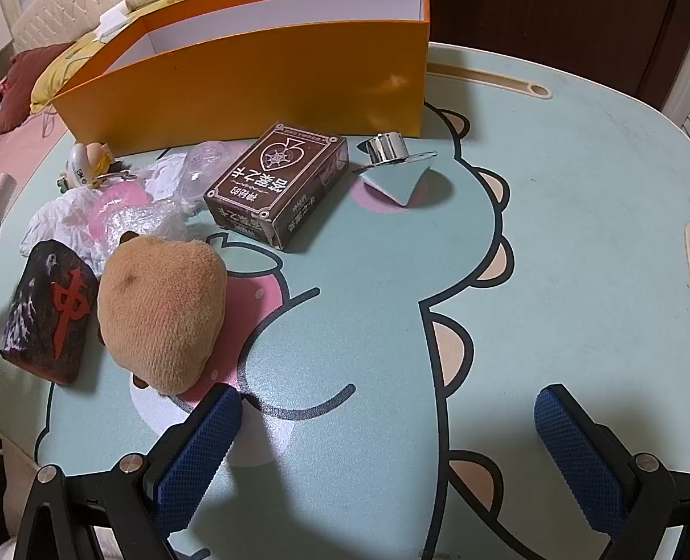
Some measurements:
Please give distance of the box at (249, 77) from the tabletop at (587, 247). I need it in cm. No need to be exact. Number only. 18
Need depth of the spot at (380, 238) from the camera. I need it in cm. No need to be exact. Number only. 14
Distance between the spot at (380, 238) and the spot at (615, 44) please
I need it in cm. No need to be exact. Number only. 75
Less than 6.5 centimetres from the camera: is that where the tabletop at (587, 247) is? no
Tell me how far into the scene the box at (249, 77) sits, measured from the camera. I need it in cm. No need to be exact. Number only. 14
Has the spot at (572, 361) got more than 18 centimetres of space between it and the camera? no
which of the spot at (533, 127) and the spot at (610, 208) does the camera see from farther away spot at (533, 127)
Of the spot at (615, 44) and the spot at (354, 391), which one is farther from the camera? spot at (615, 44)
